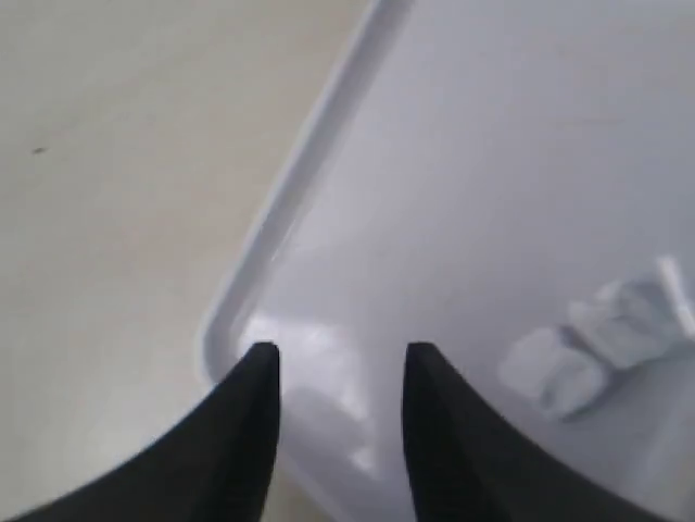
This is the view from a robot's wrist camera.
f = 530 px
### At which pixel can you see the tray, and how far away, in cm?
283,218, 26.0 centimeters

